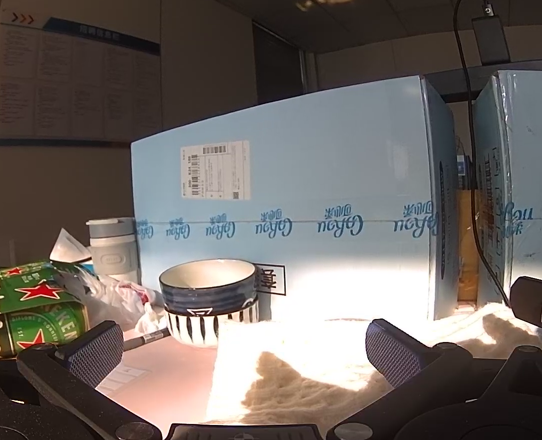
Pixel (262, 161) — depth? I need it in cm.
44 centimeters
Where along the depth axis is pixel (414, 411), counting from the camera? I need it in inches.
3 inches
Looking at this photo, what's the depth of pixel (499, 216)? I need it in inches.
12 inches
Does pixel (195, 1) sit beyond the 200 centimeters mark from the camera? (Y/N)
Y
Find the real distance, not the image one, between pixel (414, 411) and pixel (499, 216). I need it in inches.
12 inches
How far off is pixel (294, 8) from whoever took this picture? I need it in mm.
3069 millimeters
